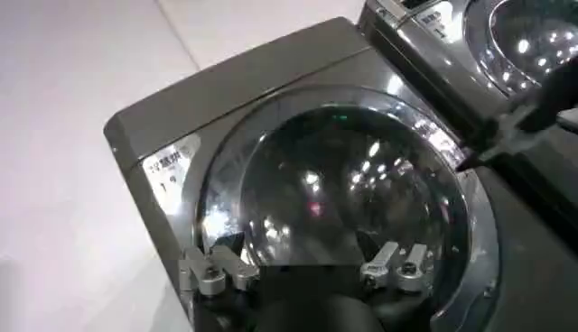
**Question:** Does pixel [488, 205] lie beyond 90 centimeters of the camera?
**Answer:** no

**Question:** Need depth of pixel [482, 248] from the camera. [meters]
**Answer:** Its depth is about 0.508 meters.

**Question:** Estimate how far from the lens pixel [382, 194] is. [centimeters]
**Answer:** Roughly 60.3 centimeters.

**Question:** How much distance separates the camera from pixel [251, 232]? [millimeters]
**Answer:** Approximately 538 millimeters.

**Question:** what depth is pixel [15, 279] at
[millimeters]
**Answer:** It's roughly 1078 millimeters from the lens.

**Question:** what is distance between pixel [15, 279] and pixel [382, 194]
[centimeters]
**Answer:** They're about 132.1 centimeters apart.

